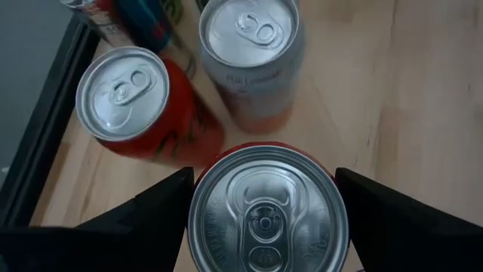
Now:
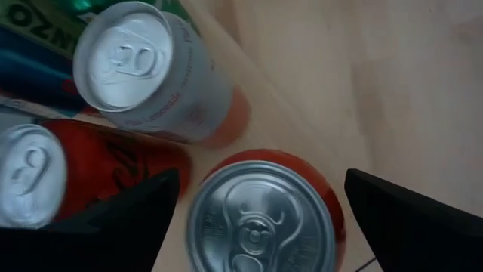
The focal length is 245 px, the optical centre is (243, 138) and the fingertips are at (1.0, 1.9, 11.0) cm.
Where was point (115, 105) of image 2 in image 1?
[220, 57]
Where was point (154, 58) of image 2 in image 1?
[275, 35]
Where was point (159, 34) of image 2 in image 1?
[284, 20]
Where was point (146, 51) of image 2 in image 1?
[268, 27]
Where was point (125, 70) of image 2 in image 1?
[246, 35]
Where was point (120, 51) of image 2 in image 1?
[247, 19]
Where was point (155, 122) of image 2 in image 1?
[248, 87]
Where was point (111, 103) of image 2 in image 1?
[217, 53]
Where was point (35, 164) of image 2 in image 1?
[137, 84]
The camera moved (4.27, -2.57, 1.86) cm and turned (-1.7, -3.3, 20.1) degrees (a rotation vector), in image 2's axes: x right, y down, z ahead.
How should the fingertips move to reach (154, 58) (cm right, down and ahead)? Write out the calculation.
Same point in image 1: (275, 35)
Lens distortion: small
Corrected for the turn = (275, 35) rotated by (1.7, 3.3, -20.1) degrees = (250, 19)
Shift in x = 250 - 154 = 96 px
Pixels from centre = 250 - 243 = 7 px
Depth = (focal length * move right - pixels from centre * move ahead) / shift = (245 * 4.27 - 7 * 1.86) / 96 = (1046.15 - 13.02) / 96 = 1033.13 / 96 = 10.8 cm
Right of the camera = (x - centre x) * depth / focal length = (154 - 243) * 10.8 / 245 = -3.9 cm
Down from the camera = (y - centre y) * depth / focal length = (58 - 138) * 10.8 / 245 = -3.5 cm
Offset = (right, down, depth) - fingertips = (-3.9, -3.5, 10.8) - (1.0, 1.9, 11.0) = (-4.9, -5.4, -0.2) cm
Between the fingers? no
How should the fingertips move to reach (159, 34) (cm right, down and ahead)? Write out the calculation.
Same point in image 1: (284, 20)
Lens distortion: small
Corrected for the turn = (284, 20) rotated by (1.7, 3.3, -20.1) degrees = (254, 1)
Shift in x = 254 - 159 = 95 px
Pixels from centre = 254 - 243 = 11 px
Depth = (focal length * move right - pixels from centre * move ahead) / shift = (245 * 4.27 - 11 * 1.86) / 95 = (1046.15 - 20.46) / 95 = 1025.69 / 95 = 10.8 cm
Right of the camera = (x - centre x) * depth / focal length = (159 - 243) * 10.8 / 245 = -3.7 cm
Down from the camera = (y - centre y) * depth / focal length = (34 - 138) * 10.8 / 245 = -4.6 cm
Offset = (right, down, depth) - fingertips = (-3.7, -4.6, 10.8) - (1.0, 1.9, 11.0) = (-4.7, -6.5, -0.2) cm
Between the fingers? no
